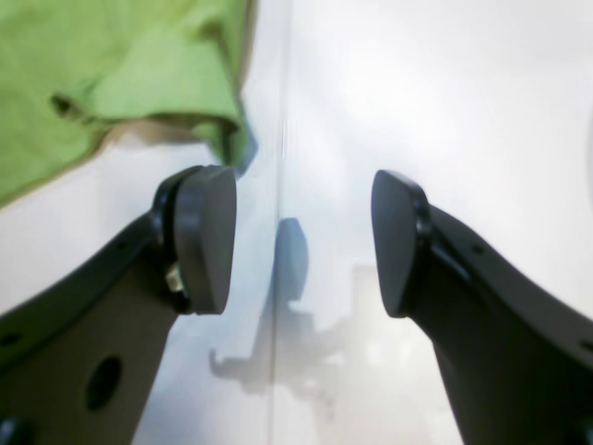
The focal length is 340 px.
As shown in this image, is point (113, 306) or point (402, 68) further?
point (402, 68)

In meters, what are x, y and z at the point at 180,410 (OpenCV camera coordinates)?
(-0.074, 0.120, 0.215)

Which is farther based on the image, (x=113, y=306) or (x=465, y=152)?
(x=465, y=152)

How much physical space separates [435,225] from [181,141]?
16.3cm

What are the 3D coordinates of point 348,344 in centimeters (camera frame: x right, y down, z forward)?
(2.9, 6.8, 18.8)

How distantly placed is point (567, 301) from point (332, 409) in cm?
13.5

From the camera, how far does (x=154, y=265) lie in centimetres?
8.2

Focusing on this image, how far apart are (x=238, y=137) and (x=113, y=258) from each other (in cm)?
12.7

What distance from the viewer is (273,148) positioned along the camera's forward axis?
18.9 centimetres

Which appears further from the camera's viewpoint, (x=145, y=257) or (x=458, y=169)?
(x=458, y=169)

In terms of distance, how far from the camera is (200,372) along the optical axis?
21.0 cm

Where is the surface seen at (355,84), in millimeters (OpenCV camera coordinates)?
(31, -72, 177)

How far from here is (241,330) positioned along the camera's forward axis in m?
0.202

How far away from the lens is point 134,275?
7.4 centimetres

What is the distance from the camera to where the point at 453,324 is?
75mm

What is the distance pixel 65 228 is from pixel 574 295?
0.296 m

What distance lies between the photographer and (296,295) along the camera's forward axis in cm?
19.3

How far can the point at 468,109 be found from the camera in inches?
6.57

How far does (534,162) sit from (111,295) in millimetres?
185

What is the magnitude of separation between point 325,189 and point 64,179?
17.0 cm

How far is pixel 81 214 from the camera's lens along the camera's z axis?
8.64 inches
